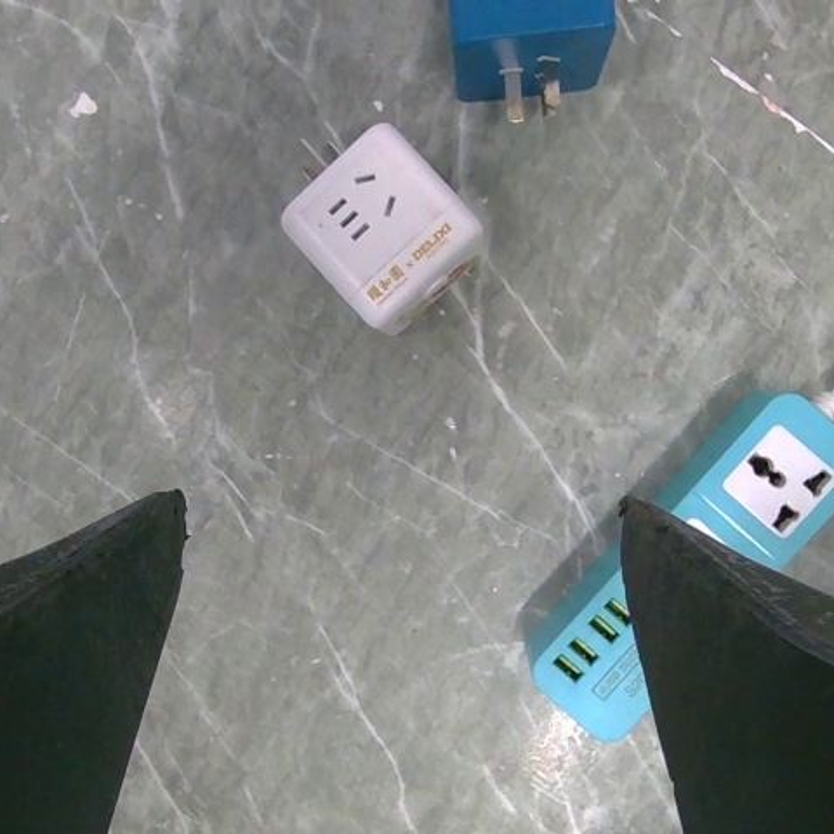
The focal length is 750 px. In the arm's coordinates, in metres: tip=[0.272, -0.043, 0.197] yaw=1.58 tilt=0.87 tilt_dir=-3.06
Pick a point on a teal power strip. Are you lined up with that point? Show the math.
Teal power strip: pixel (747, 518)
Where the gripper would land if lowered vertically: (458, 454)
Gap right in the image ≈ 0.117 m
Gap up in the image ≈ -0.023 m
Image right, in the arm's axes = (cos(yaw), sin(yaw)) = (cos(1.58), sin(1.58)) = (-0.009, 1.000)
Image up, in the arm's axes = (-sin(yaw), cos(yaw)) = (-1.000, -0.009)
Move = gap right × image right + gap up × image up = 0.117 × (-0.009, 1.000) + (-0.023) × (-1.000, -0.009) = (0.022, 0.117) m
Target = tip + move = (0.272, -0.043) + (0.022, 0.117) = (0.294, 0.074) m
Distance to move = √(0.022² + 0.117²) = 0.119 m
Lined up (within 0.02 m)? 0.119 ≥ 0.02, so no
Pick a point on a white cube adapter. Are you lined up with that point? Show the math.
White cube adapter: pixel (383, 228)
Where the gripper would land if lowered vertically: (458, 454)
Gap right in the image ≈ -0.025 m
Gap up in the image ≈ 0.086 m
Image right, in the arm's axes = (cos(yaw), sin(yaw)) = (cos(1.58), sin(1.58)) = (-0.009, 1.000)
Image up, in the arm's axes = (-sin(yaw), cos(yaw)) = (-1.000, -0.009)
Move = gap right × image right + gap up × image up = -0.025 × (-0.009, 1.000) + 0.086 × (-1.000, -0.009) = (-0.086, -0.026) m
Target = tip + move = (0.272, -0.043) + (-0.086, -0.026) = (0.186, -0.069) m
Distance to move = √((-0.086)² + (-0.026)²) = 0.090 m
Lined up (within 0.02 m)? 0.090 ≥ 0.02, so no
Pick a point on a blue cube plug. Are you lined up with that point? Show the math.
Blue cube plug: pixel (530, 44)
Where the gripper would land if lowered vertically: (458, 454)
Gap right in the image ≈ 0.028 m
Gap up in the image ≈ 0.155 m
Image right, in the arm's axes = (cos(yaw), sin(yaw)) = (cos(1.58), sin(1.58)) = (-0.009, 1.000)
Image up, in the arm's axes = (-sin(yaw), cos(yaw)) = (-1.000, -0.009)
Move = gap right × image right + gap up × image up = 0.028 × (-0.009, 1.000) + 0.155 × (-1.000, -0.009) = (-0.155, 0.027) m
Target = tip + move = (0.272, -0.043) + (-0.155, 0.027) = (0.117, -0.016) m
Distance to move = √((-0.155)² + 0.027²) = 0.157 m
Lined up (within 0.02 m)? 0.157 ≥ 0.02, so no
